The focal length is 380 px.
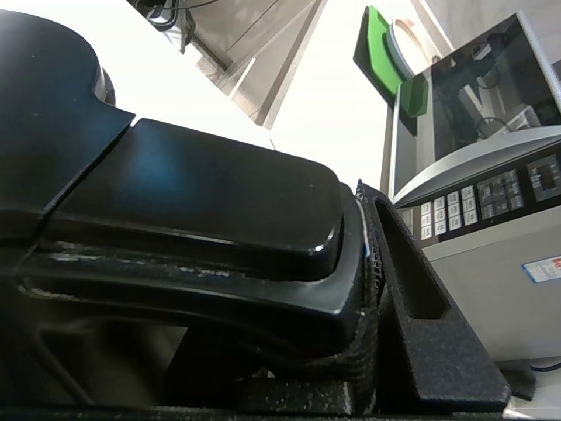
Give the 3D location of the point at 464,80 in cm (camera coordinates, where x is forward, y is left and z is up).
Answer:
(65.9, -32.7, 22.9)

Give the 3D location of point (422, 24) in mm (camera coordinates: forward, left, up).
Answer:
(1269, -483, 631)

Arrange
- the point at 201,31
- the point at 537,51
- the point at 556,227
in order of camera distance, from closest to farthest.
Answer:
1. the point at 556,227
2. the point at 537,51
3. the point at 201,31

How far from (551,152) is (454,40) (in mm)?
1164

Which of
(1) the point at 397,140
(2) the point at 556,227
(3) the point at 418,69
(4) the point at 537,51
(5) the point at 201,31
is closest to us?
(2) the point at 556,227

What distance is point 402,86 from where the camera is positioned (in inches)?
32.69

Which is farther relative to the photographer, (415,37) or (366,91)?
(415,37)

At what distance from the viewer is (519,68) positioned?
560 mm

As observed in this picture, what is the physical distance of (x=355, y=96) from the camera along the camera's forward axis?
0.738m

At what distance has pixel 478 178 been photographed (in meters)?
0.491

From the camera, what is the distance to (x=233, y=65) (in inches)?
62.54

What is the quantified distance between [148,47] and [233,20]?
4.020 ft

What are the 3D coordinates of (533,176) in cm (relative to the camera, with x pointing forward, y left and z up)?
(43.0, -29.6, 3.9)

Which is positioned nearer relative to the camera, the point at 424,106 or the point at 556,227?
the point at 556,227

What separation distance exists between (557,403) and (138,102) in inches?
29.58

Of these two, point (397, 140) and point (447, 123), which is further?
point (397, 140)

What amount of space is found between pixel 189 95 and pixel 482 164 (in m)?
0.385

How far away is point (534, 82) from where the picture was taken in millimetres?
516

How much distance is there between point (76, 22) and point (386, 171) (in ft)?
1.751

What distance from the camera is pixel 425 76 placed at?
0.779 meters

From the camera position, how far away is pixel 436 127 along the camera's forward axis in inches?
25.07

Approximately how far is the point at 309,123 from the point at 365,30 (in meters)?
0.445

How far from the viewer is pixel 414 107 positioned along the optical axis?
740mm
